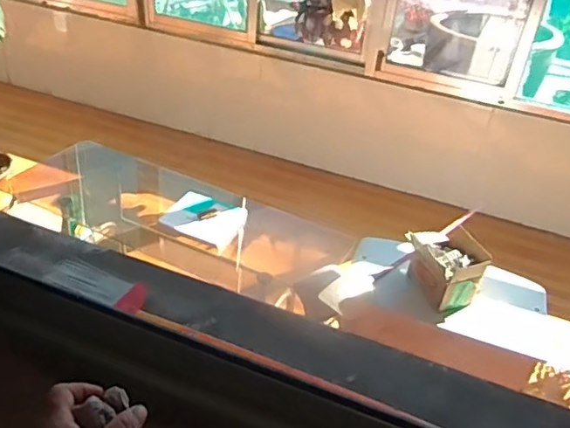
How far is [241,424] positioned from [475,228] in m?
2.091

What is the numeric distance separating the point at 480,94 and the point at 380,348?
6.384 ft

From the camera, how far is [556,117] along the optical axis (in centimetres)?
258.9

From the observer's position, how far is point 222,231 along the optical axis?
178.0 centimetres

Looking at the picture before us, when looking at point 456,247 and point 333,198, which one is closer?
point 456,247

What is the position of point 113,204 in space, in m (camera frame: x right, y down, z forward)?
(-0.700, -0.038, 2.266)

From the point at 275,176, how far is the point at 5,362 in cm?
217.2

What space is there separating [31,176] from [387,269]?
1.948m

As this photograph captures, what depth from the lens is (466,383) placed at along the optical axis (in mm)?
826

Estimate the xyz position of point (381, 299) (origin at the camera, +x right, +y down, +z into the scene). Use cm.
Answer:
(24.1, 21.4, 140.3)

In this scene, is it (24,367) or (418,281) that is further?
(418,281)

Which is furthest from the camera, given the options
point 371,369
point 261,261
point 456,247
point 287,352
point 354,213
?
point 354,213

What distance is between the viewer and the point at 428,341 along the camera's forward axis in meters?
1.330

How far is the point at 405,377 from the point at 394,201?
1.899 metres

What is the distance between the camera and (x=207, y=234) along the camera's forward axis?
1756 mm

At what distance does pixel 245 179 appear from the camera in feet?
9.769

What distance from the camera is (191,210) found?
1791mm

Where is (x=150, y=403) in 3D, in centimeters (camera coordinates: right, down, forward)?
(-17.9, 25.2, 73.8)

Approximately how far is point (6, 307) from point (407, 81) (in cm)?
234.0

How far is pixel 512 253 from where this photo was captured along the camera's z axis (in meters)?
2.531

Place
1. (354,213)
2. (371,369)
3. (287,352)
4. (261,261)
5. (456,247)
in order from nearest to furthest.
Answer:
1. (371,369)
2. (287,352)
3. (456,247)
4. (261,261)
5. (354,213)

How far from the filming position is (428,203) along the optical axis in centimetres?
262.3

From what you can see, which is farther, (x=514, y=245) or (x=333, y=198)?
(x=333, y=198)
